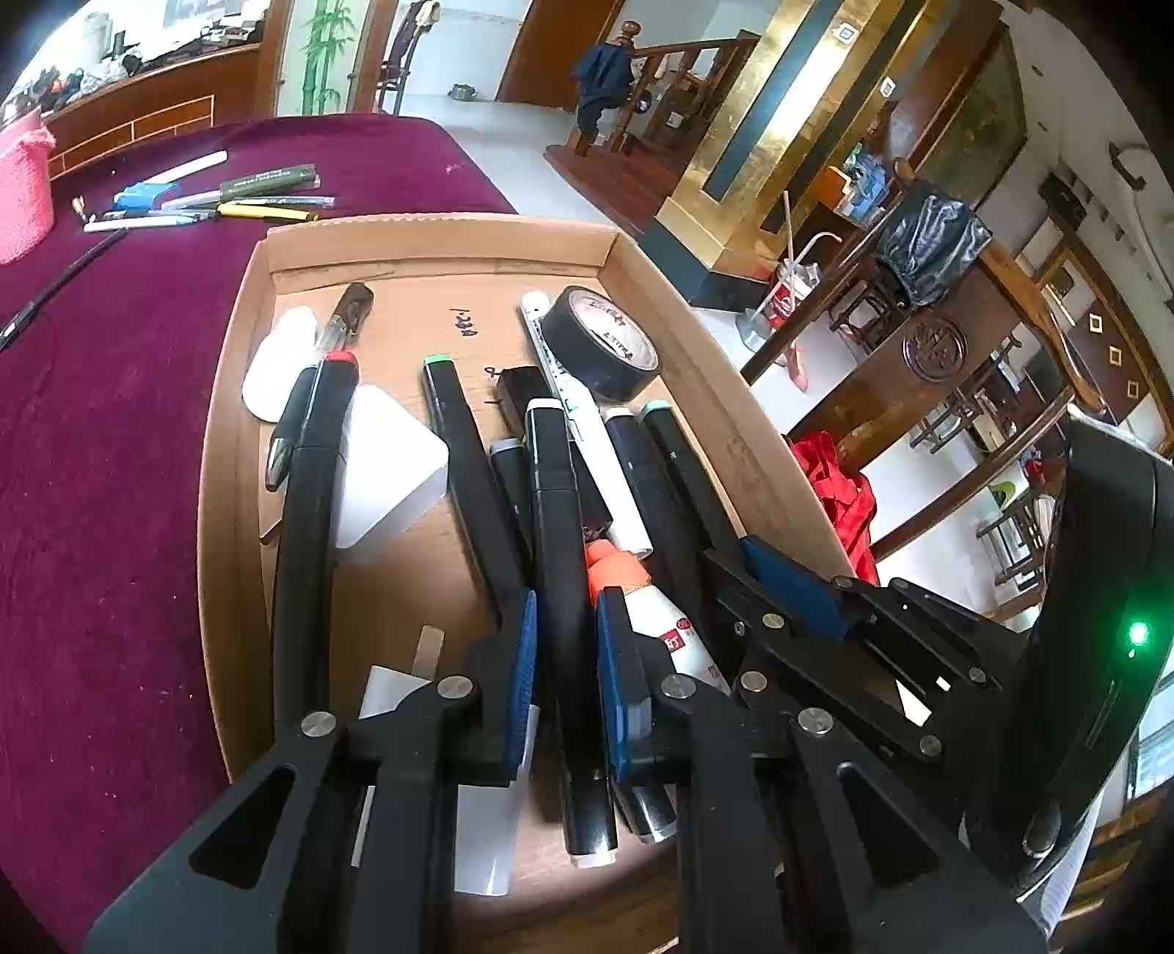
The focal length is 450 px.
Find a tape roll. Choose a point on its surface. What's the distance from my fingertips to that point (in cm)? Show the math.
Where the fingertips would meet: at (562, 600), depth: about 13.1 cm
Tape roll: at (588, 332), depth: about 17.7 cm
Ahead = object depth - fingertip depth = 17.7 - 13.1 = 4.6 cm
Right of the fingertips: about 1.0 cm
Down from the fingertips: about -9.5 cm
Distance = sqrt(ahead^2 + right^2 + down^2) = sqrt(4.6^2 + 1.0^2 + (-9.5)^2) = 10.6 cm
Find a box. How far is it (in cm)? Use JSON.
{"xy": [446, 279], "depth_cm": 22.6}
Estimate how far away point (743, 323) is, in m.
1.927
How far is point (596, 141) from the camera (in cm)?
256.4
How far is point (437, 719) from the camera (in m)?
0.069
